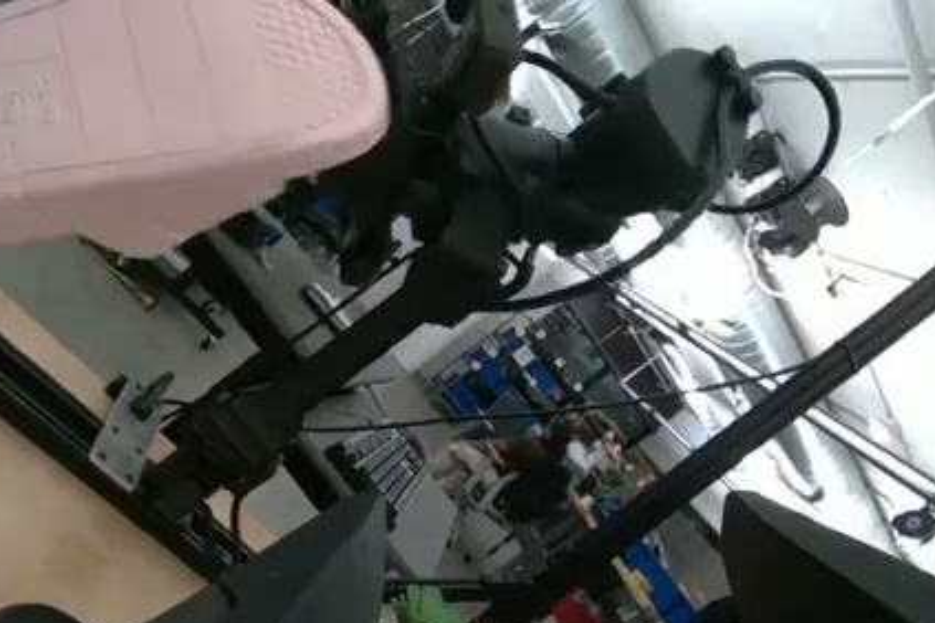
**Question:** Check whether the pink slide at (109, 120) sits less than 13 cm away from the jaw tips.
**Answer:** no

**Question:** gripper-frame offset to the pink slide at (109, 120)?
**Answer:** left by 14.7 cm, up by 6.4 cm, forward by 16.9 cm

